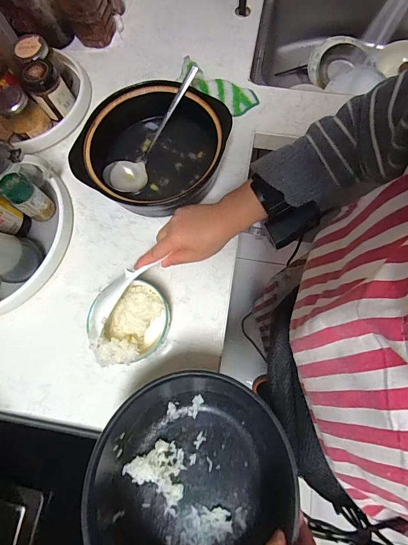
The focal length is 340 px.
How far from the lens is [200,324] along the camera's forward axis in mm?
546

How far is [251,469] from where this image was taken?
46.8 cm

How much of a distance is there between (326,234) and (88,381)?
39.9 centimetres

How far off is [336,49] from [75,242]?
80.1 cm

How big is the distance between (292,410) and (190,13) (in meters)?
0.802

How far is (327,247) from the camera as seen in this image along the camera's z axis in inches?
14.20

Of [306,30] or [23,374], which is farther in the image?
[306,30]

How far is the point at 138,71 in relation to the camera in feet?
2.164

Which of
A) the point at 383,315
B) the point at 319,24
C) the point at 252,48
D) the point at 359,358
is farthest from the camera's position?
the point at 319,24

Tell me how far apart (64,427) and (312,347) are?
14.96 inches

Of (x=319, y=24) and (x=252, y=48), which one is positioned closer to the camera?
(x=252, y=48)

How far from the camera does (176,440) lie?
48.4 centimetres

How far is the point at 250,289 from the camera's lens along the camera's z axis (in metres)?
1.379

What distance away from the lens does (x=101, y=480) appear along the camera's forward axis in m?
0.445

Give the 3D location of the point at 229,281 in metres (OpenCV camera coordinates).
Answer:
(0.042, 0.009, 0.557)

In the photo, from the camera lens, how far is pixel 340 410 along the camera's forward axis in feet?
0.965

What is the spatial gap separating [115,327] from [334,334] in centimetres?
32.1

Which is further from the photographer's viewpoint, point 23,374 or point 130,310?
point 23,374

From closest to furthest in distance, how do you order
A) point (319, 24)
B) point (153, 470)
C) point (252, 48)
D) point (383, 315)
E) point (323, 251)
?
point (383, 315)
point (323, 251)
point (153, 470)
point (252, 48)
point (319, 24)

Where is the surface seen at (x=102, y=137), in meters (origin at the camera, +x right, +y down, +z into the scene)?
(-0.181, -0.246, 0.594)

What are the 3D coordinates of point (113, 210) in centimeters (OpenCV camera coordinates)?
(-15.6, -11.2, 59.5)

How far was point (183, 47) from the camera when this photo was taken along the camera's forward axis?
0.667m

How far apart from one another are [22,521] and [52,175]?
19.47 inches
